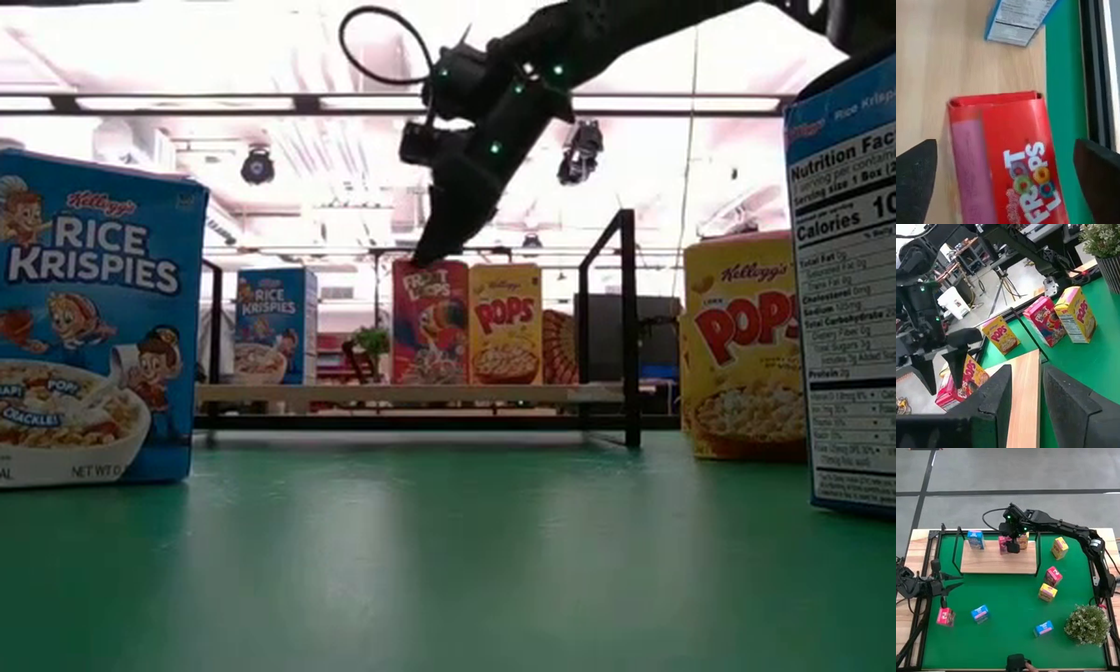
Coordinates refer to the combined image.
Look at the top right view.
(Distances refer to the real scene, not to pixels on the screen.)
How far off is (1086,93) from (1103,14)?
0.330 ft

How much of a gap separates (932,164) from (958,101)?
0.03 meters

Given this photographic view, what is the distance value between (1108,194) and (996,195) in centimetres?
4.0

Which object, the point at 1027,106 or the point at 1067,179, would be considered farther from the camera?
the point at 1067,179

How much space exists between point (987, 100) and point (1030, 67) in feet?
0.50

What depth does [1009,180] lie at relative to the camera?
4.08 inches

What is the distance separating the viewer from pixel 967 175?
102mm

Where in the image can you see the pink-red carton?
(1001, 168)

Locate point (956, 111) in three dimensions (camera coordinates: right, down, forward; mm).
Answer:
(-21, 0, 105)

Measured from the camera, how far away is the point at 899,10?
23.5 centimetres

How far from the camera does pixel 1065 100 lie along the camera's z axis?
303 millimetres

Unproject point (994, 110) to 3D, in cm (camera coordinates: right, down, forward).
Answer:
(-0.6, -0.1, 10.8)

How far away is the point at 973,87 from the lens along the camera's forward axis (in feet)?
0.77

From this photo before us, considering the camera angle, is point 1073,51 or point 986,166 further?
point 1073,51

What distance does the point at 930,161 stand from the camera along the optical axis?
0.09 m

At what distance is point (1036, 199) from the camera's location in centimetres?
10.5

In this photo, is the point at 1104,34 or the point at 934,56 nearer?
the point at 934,56

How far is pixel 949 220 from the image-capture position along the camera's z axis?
0.21m
